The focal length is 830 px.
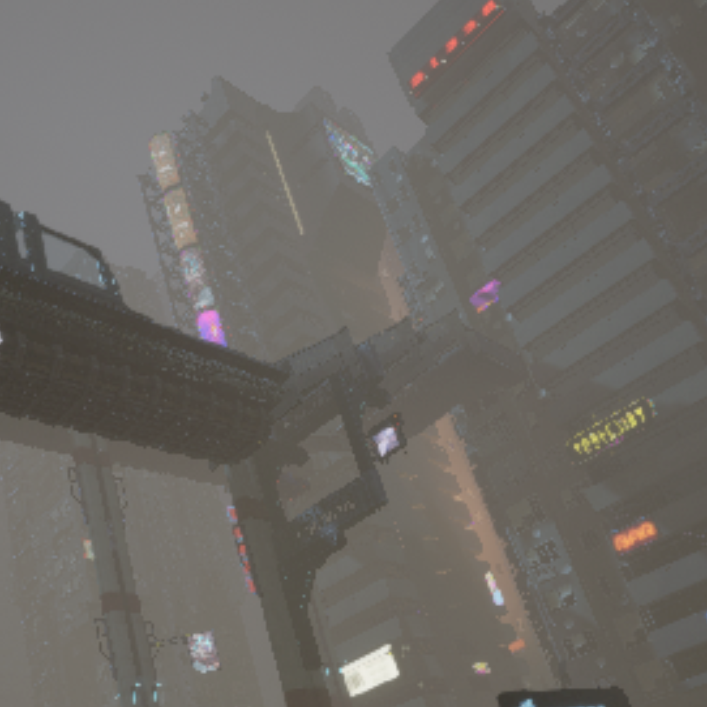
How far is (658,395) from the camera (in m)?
49.7

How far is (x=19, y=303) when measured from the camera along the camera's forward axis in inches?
982

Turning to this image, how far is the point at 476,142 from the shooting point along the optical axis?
6334 centimetres

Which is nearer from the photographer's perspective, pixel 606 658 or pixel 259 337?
pixel 606 658

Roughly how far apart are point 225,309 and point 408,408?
84.1 feet

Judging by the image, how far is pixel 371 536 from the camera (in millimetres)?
63307

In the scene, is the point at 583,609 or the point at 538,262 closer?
the point at 583,609

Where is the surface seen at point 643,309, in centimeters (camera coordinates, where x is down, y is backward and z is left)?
(-195, -5193, -1639)

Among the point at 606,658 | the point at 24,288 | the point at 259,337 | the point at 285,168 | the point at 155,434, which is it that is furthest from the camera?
the point at 285,168

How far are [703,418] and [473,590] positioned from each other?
27.6 m

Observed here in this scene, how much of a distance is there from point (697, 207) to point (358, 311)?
33.5 meters

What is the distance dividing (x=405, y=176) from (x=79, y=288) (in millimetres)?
44621

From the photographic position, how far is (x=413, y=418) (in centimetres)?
5750

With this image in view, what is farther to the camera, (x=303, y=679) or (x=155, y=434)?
(x=303, y=679)

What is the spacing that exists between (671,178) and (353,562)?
32.1 meters

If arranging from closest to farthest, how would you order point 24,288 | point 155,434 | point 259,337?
point 24,288, point 155,434, point 259,337

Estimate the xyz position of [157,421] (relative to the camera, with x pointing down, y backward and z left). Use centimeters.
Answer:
(248, -2935, 701)

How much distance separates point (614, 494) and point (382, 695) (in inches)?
902

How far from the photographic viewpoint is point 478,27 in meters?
64.9

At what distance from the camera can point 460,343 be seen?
5137 cm

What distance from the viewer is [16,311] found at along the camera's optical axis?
81.6 ft

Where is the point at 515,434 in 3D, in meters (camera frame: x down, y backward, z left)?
(5.66, -56.12, -10.36)

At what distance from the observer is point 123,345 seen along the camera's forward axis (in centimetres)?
2783
